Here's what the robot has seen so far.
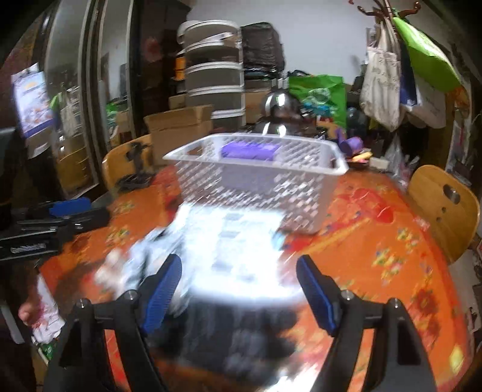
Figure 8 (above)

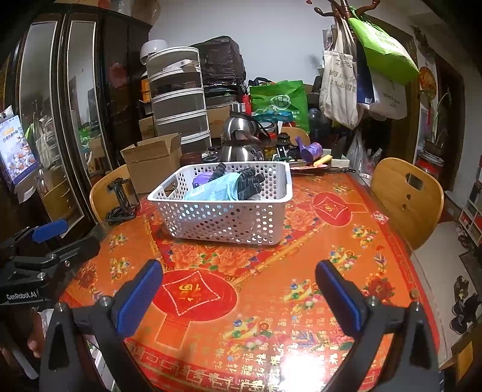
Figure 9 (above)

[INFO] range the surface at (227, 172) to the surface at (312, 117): 0.935 meters
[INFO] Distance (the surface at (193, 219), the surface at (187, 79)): 0.627 meters
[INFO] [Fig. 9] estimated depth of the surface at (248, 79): 1.218 meters
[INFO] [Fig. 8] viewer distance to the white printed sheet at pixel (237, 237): 0.228 meters
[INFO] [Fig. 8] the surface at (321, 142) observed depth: 0.369 meters
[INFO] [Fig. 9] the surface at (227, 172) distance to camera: 0.511 meters
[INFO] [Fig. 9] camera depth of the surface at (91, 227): 0.795 meters
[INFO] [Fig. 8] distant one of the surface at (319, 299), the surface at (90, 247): the surface at (90, 247)
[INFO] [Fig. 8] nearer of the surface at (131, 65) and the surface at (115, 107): the surface at (131, 65)
